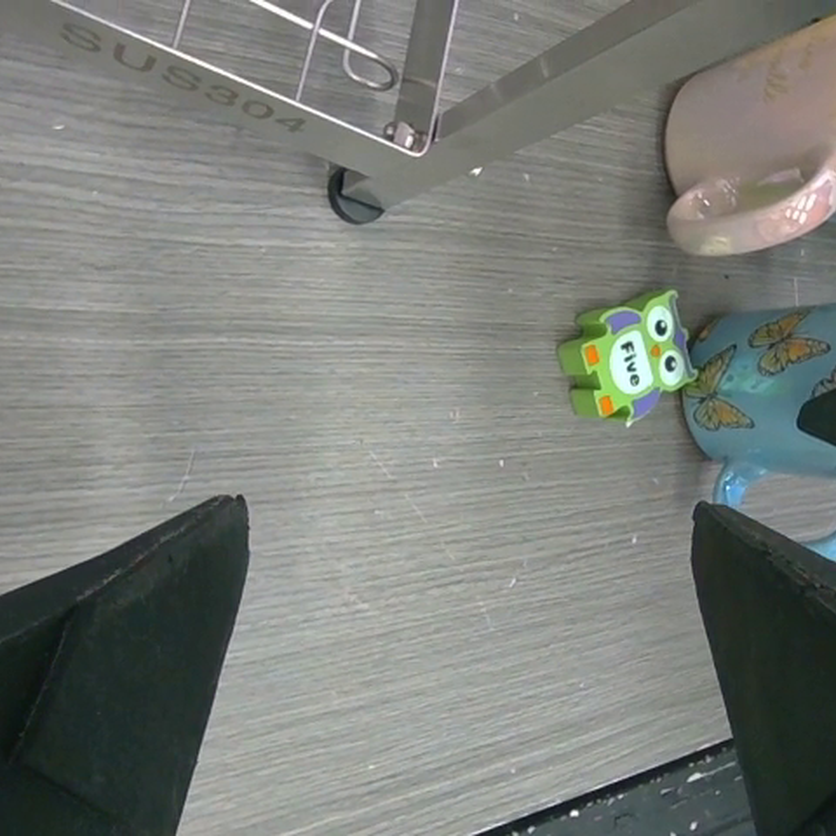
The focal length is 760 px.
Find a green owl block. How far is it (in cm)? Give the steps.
Pixel: (626, 364)
Edges: (613, 309), (643, 414)
Size in the image = sqrt((643 - 613)^2 + (414 - 309)^2) = 109 px
Real size: about 5.3 cm
Depth = focal length * real size / size in the image = 760 * 5.3 / 109 = 37.0 cm
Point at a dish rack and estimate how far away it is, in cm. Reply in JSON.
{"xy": [657, 39], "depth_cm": 16.0}
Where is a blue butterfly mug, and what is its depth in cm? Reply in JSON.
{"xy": [770, 356], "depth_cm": 35.7}
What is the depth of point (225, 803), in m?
0.28
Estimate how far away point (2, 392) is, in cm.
23.9
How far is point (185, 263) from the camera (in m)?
0.27
